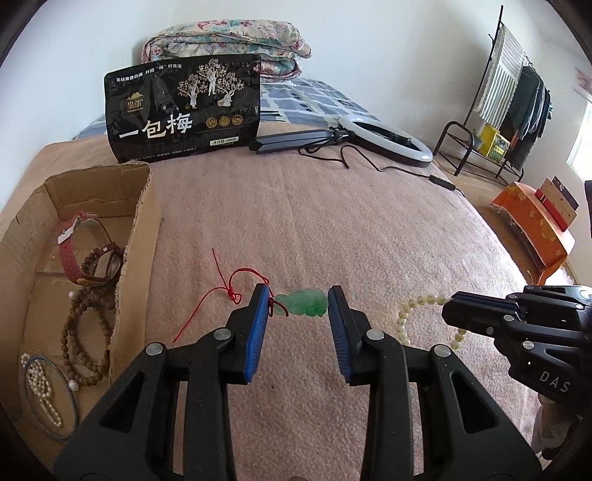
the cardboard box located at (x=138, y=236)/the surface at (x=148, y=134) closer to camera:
the cardboard box located at (x=138, y=236)
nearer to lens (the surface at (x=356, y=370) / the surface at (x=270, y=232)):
the surface at (x=356, y=370)
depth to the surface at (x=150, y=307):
14.6 cm
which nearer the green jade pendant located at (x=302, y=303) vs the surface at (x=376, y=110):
the green jade pendant located at (x=302, y=303)
